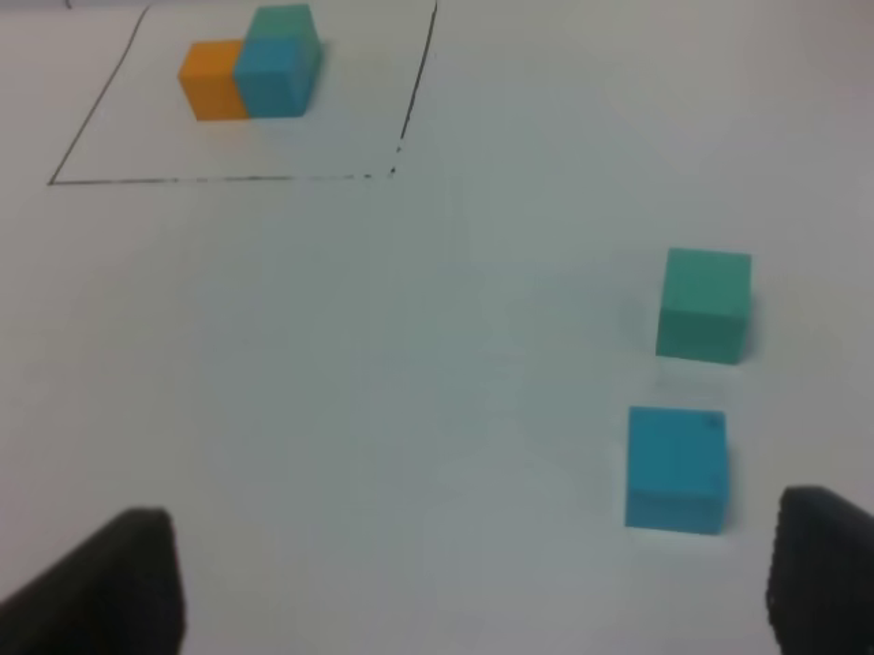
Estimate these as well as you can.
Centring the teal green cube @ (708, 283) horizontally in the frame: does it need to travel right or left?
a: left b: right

a

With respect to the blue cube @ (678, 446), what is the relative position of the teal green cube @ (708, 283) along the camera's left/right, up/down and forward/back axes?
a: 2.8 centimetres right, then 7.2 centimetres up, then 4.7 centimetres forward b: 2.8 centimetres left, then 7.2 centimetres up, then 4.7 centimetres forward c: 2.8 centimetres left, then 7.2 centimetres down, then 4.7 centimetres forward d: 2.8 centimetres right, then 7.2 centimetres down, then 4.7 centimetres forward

a

